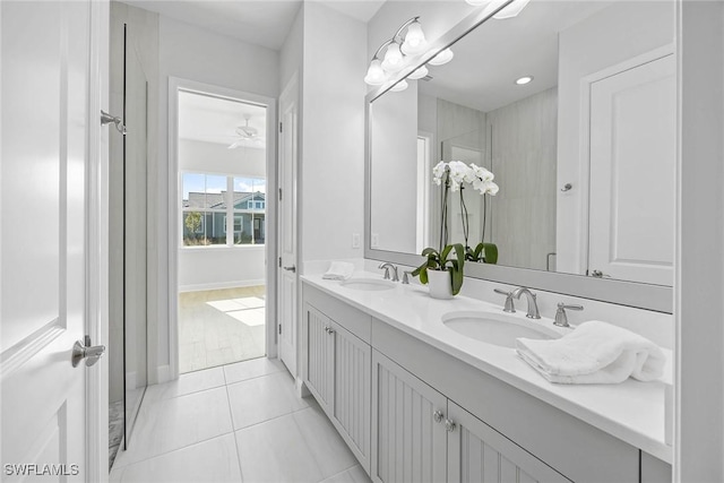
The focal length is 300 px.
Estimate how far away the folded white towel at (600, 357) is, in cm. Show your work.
Opposite edges: (517, 352), (665, 353)
Actual size ≈ 31.5 cm
Apparent size = √((665 - 517)² + (353 - 352)²) = 148 px
Distance from the camera = focal length × actual size / apparent size = 300 × 31.5 / 148 = 63.9 cm
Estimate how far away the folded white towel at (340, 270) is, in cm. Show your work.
Opposite edges: (326, 269), (353, 272)
Actual size ≈ 17.4 cm
Apparent size = √((353 - 326)² + (272 - 269)²) = 27 px
Distance from the camera = focal length × actual size / apparent size = 300 × 17.4 / 27 = 193.3 cm
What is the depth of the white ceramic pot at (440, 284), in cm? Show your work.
Opposite edges: (440, 270), (440, 299)
Actual size ≈ 13.6 cm
Apparent size = 299 - 270 = 29 px
Distance from the camera = focal length × actual size / apparent size = 300 × 13.6 / 29 = 140.7 cm
